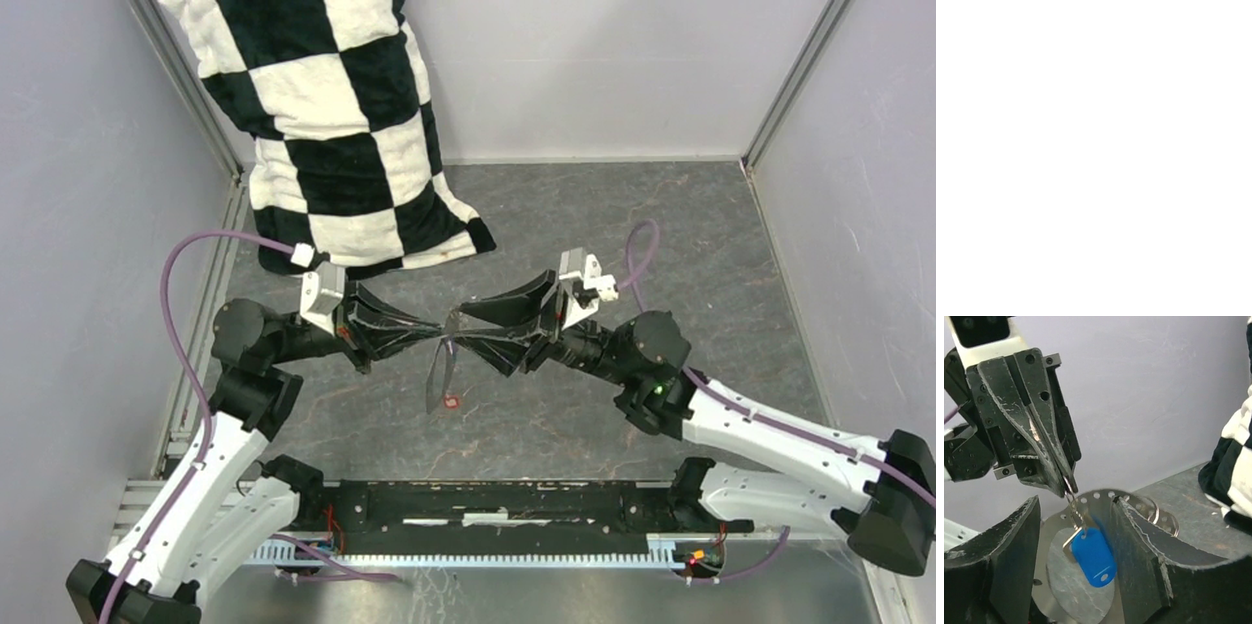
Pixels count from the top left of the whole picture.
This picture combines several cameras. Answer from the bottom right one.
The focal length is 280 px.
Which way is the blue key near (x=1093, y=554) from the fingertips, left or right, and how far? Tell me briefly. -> Looks like 1.1 centimeters right.
